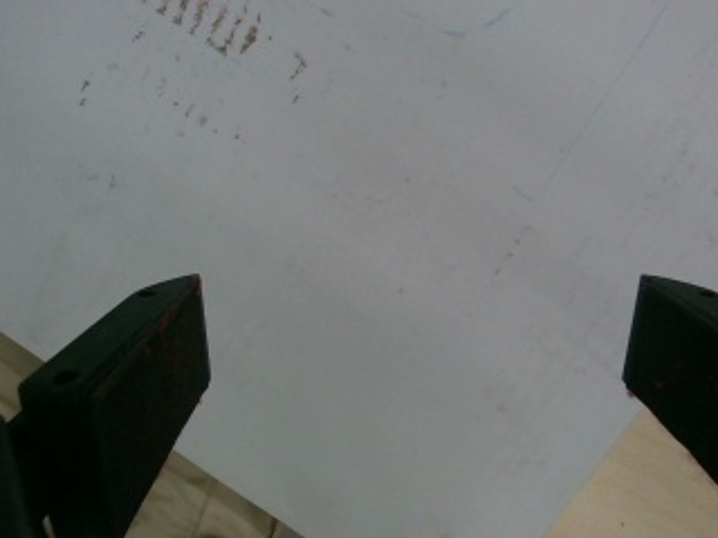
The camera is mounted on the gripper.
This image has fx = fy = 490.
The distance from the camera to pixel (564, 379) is 298 mm.
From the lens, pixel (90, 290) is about 326 mm away.
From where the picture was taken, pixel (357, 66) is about 292 mm away.
